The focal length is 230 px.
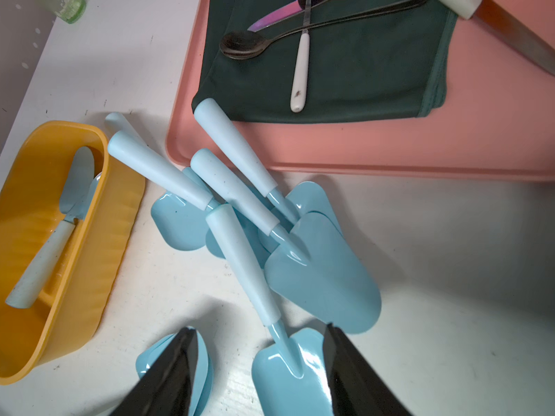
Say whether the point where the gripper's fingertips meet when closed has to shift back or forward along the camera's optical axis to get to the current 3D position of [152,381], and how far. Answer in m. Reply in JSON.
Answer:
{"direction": "back", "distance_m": 0.032}

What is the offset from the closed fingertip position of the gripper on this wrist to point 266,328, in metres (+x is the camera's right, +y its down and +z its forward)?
(-0.003, 0.052, 0.117)

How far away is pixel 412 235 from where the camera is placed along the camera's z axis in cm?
20.0

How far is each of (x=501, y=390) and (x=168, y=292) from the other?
0.906 feet

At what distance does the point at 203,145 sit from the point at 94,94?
0.247 m

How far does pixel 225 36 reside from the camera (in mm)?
268

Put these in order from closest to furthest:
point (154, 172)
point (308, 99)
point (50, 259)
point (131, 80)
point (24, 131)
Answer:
point (154, 172) < point (308, 99) < point (50, 259) < point (131, 80) < point (24, 131)

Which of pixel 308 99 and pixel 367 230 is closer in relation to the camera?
pixel 367 230

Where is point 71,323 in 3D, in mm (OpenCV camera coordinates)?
(-204, 107, 214)

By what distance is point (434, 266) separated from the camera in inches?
7.57

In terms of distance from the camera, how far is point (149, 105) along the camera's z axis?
0.311 m

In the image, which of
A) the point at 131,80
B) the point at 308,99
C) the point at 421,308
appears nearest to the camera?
the point at 421,308

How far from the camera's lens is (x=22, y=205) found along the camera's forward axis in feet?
0.876

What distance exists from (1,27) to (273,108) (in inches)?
23.98

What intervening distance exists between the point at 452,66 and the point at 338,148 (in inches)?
4.57

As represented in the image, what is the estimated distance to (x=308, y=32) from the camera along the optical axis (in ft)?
0.831

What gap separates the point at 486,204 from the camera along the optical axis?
193 mm

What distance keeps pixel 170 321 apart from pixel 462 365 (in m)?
0.247

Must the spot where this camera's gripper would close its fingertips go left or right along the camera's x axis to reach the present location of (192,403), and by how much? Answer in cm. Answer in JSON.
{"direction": "left", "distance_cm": 6.2}

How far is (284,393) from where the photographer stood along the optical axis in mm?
196

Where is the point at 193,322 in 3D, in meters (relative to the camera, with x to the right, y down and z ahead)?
(-0.085, 0.107, 0.229)

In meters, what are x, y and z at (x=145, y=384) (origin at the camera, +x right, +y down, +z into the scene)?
(-0.037, 0.046, 0.063)

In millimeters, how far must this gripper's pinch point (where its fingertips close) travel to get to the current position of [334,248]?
115

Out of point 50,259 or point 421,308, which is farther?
point 50,259

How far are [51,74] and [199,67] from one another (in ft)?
1.109

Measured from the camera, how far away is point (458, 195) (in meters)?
0.199

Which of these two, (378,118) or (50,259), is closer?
(378,118)
